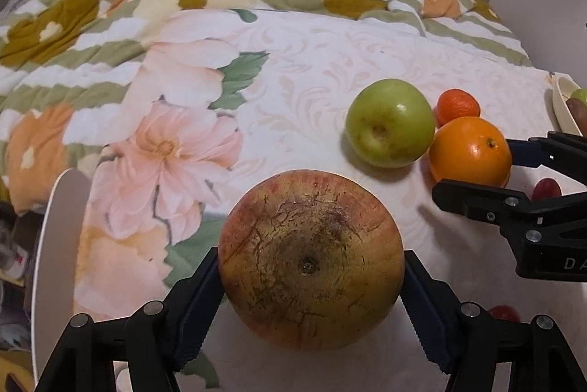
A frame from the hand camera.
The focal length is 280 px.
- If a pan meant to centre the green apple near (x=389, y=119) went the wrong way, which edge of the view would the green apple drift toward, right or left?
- Right.
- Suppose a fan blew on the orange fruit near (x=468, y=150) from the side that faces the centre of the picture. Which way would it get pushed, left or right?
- Right.
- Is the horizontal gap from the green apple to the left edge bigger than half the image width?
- Yes.
